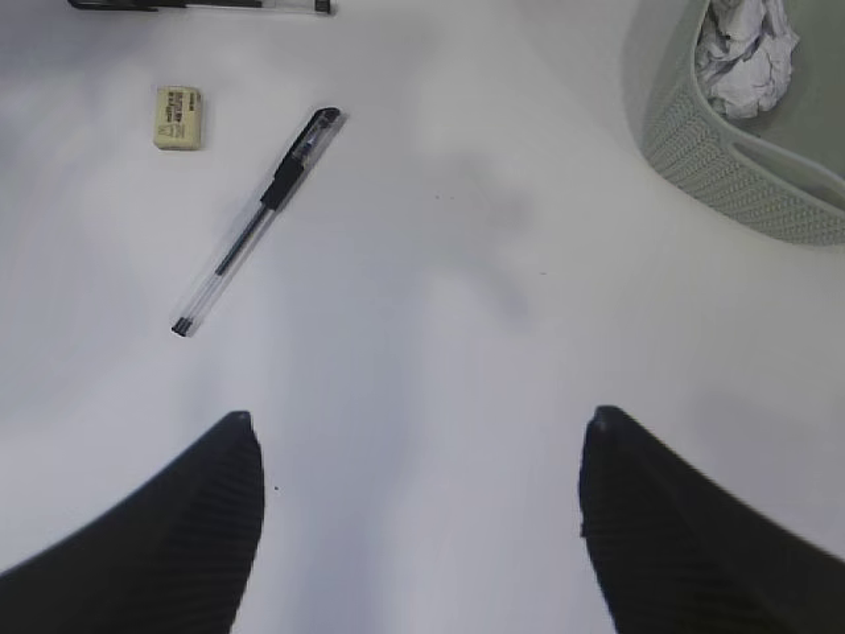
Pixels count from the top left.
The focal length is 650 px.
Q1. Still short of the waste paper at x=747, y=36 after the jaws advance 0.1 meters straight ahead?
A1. yes

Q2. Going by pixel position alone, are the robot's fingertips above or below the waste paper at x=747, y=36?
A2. below

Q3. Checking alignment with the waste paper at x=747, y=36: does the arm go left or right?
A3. right

